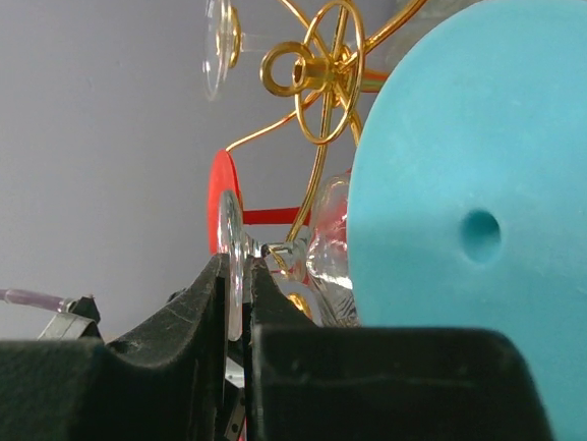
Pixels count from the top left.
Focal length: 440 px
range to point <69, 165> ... 24.7 in
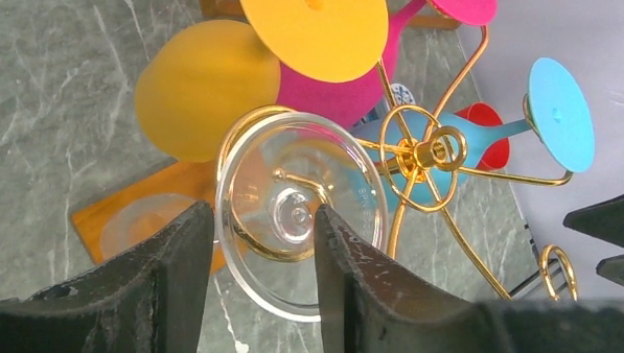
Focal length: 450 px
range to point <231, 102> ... 9.4 in
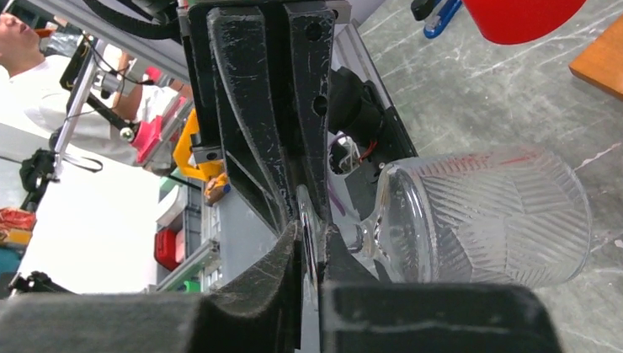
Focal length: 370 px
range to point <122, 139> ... 56.1 in
